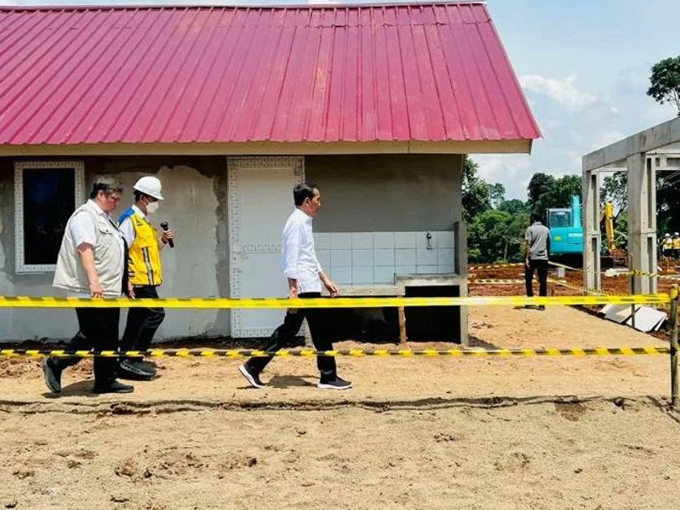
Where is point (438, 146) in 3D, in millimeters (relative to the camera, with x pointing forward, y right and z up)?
(7812, 1133, 1257)

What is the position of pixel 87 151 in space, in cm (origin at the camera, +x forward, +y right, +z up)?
(808, -295, 121)

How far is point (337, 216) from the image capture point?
8501 millimetres

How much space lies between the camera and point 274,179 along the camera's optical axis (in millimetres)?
8463

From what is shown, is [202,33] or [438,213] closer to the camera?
[438,213]

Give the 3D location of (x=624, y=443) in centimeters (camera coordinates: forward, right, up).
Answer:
(442, 187, -125)

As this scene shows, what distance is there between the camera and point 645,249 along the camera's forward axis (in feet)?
39.3

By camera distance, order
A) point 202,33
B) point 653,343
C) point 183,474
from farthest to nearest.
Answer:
point 202,33 → point 653,343 → point 183,474

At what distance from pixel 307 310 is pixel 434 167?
352 centimetres

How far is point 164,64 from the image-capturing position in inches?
399

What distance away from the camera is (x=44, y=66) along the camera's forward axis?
10.1 metres

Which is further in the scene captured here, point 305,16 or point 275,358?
point 305,16

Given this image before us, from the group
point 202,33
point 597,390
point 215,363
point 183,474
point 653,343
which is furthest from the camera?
point 202,33

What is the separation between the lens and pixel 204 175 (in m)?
8.56

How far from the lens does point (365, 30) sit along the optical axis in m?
11.1

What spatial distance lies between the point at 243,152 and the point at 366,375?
10.2 feet

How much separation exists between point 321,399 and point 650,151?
935 cm

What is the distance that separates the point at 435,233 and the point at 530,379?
2.54m

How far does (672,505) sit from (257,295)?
5.75 metres

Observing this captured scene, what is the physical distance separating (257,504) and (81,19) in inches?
422

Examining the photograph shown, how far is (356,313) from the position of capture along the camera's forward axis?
884 cm

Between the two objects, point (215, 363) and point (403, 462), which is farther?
point (215, 363)

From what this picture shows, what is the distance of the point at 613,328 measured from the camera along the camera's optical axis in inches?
415
